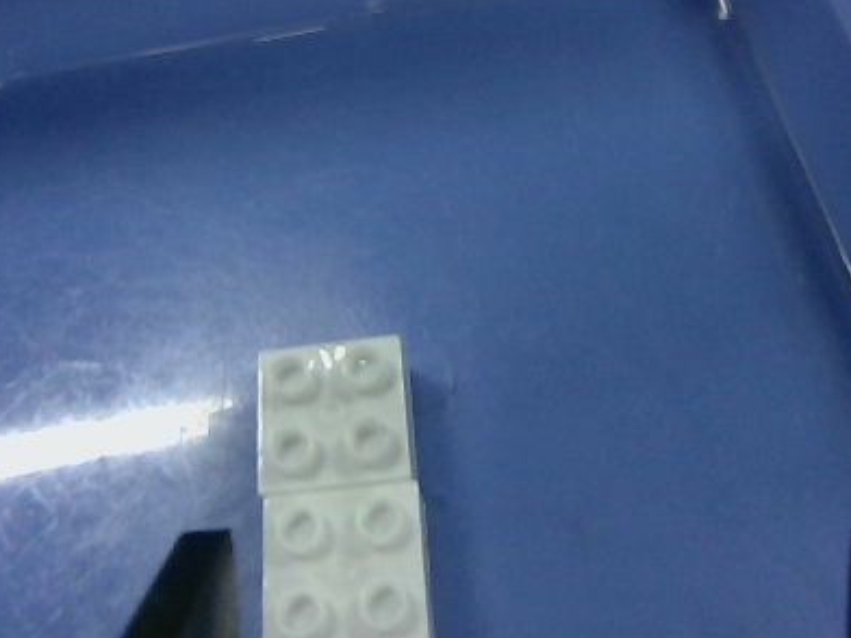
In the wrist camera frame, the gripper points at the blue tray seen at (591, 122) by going up.
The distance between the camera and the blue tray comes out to 0.276 m.
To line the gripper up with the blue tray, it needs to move 0.023 m right.
